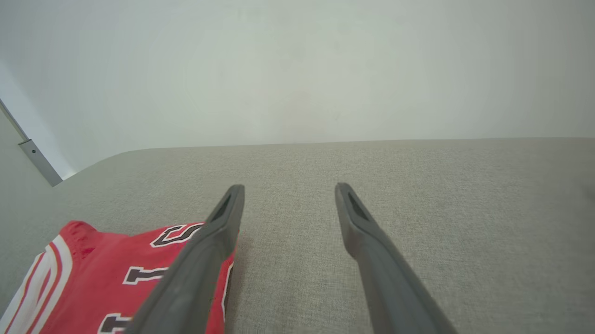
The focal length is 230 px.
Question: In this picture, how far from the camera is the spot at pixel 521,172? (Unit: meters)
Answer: 0.259 m

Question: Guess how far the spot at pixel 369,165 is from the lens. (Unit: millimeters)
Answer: 319 mm

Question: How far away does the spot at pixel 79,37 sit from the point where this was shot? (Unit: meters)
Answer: 0.612 m

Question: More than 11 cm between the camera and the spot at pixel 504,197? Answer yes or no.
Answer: yes

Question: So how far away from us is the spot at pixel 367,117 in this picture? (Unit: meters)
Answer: 0.541 m

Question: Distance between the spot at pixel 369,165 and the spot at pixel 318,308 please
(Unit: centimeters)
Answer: 21.2 cm

